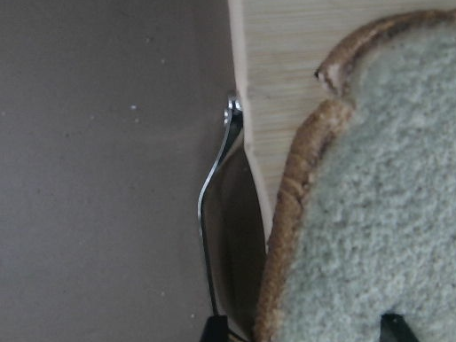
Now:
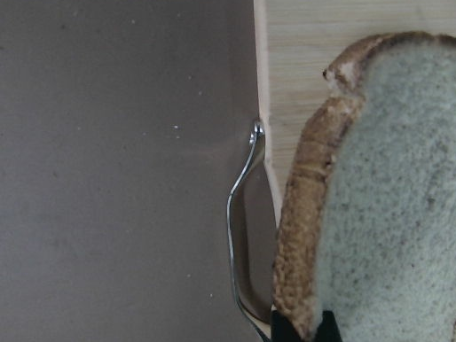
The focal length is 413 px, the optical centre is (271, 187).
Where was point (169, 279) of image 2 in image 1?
[138, 299]
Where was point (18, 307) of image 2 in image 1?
out of view
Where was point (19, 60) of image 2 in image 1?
out of view
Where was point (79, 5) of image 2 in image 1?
out of view
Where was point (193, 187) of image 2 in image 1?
[158, 185]
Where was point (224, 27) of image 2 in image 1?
out of view
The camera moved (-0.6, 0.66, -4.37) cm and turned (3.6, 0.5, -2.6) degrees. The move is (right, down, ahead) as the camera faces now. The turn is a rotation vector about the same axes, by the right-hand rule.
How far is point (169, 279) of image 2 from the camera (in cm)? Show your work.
In image 1: (138, 299)
Lens distortion: small
With the camera's turn undone = (138, 299) rotated by (-3.6, -0.5, 2.6) degrees = (126, 321)
Shift in x = 126 − 169 = -43 px
Pixels from centre = 126 − 271 = -145 px
Depth = (focal length × move right − pixels from centre × move ahead) ÷ shift = (413 × (-0.6) − (-145) × (-4.37)) ÷ (-43) = (-247.8 − 633.65) ÷ (-43) = -881.45 ÷ (-43) = 20.5 cm
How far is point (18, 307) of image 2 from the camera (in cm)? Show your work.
In image 1: out of view, so can't triangulate
Depth ≈ 19.5 cm
